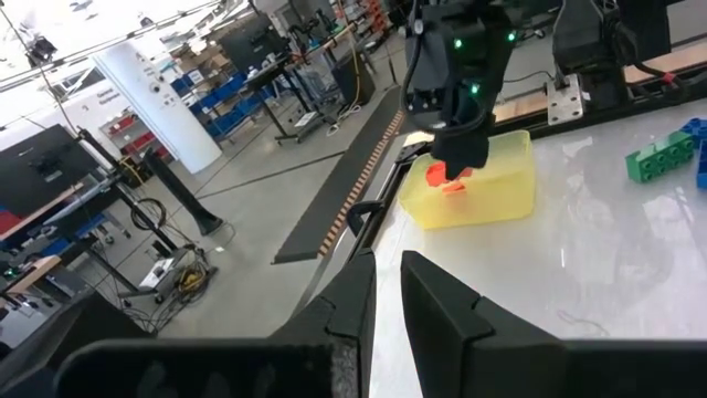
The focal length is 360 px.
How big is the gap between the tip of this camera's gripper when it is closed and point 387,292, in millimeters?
401

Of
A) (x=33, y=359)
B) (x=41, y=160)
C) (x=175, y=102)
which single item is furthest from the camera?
(x=175, y=102)

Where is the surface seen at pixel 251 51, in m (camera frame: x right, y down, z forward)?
(-1.215, -1.738, 4.105)

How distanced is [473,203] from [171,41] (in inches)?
249.09

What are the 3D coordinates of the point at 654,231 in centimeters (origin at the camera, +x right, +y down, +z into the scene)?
(30.8, 3.0, 36.6)

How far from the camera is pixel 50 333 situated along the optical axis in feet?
6.313

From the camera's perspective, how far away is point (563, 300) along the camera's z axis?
35.9cm

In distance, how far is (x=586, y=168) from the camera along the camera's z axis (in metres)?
0.487

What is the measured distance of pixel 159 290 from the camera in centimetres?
298.9

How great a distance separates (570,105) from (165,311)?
3083mm

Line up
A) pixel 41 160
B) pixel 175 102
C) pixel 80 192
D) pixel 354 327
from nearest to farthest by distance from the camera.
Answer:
1. pixel 354 327
2. pixel 41 160
3. pixel 80 192
4. pixel 175 102

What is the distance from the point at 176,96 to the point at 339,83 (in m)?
2.645

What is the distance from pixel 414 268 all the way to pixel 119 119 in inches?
249.53

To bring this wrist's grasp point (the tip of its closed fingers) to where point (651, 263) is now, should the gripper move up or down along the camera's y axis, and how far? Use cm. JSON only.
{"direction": "down", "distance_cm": 4.0}

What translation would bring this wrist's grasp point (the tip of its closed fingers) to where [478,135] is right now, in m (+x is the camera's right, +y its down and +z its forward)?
(0.120, -0.090, 0.272)

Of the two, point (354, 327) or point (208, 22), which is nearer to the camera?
point (354, 327)

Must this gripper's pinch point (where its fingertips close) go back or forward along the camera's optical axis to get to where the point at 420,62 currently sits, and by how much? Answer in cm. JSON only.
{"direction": "forward", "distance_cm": 25.1}

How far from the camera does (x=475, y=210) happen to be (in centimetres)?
48.9

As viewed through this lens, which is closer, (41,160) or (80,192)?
(41,160)

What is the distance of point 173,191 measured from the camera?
341.8 cm

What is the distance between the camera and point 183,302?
2.816 meters

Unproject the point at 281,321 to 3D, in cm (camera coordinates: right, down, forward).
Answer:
(-42.1, 66.3, 199.1)

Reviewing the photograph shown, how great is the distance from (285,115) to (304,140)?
1.012 metres

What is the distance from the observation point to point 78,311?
2.069m

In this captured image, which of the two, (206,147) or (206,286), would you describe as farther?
(206,147)

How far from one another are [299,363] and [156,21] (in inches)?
263.57

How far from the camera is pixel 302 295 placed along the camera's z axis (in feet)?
6.818
